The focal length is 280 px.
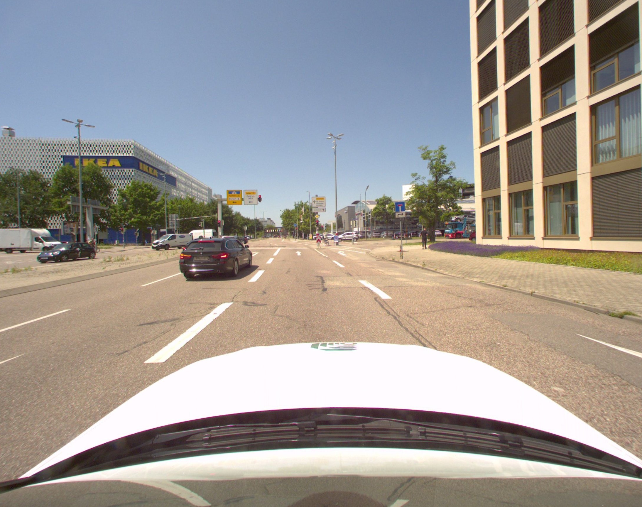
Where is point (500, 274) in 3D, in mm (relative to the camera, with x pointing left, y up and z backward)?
(-6376, -727, -9955)

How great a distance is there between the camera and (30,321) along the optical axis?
19.0ft

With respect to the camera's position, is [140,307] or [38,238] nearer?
[140,307]

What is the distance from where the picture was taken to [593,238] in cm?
1369

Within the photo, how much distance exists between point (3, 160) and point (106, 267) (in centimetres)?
9947

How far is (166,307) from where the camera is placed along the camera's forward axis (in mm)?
6511

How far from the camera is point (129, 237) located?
8140 cm

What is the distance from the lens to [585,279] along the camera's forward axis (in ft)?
26.9

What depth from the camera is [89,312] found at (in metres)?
6.31

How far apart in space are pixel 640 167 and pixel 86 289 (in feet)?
71.7

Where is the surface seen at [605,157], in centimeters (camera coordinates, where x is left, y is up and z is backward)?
(-1393, 462, -1318)

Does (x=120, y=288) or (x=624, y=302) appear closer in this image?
(x=624, y=302)

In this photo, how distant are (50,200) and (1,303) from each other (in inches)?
3115

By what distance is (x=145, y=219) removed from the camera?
6597cm

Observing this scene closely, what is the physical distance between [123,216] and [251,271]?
220 feet

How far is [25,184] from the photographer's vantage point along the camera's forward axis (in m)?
65.4

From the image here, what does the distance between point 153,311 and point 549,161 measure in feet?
67.3

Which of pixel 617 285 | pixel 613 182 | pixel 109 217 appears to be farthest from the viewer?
pixel 109 217

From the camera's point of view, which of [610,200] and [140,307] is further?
[610,200]

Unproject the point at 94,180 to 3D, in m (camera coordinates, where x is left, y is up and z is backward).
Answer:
(52.22, 16.79, -66.62)

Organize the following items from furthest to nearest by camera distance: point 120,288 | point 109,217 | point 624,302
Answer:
1. point 109,217
2. point 120,288
3. point 624,302

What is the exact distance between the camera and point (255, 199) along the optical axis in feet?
113

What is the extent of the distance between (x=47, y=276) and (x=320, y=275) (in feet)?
35.9
